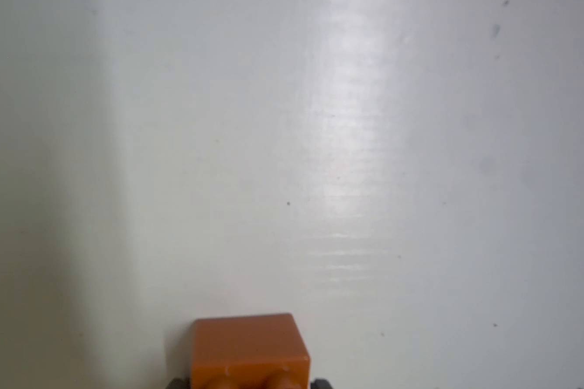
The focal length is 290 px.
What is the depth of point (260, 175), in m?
0.080
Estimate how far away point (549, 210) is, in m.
0.097
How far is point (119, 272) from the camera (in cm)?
8.2
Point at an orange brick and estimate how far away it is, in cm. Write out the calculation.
Location: (247, 348)
Opposite edges: (192, 361), (307, 353)
Size in pixels = sqrt((307 - 192)^2 + (361 - 353)^2) = 115 px
True size: about 3.1 cm
Depth = focal length * true size / size in pixels = 290 * 3.1 / 115 = 7.8 cm
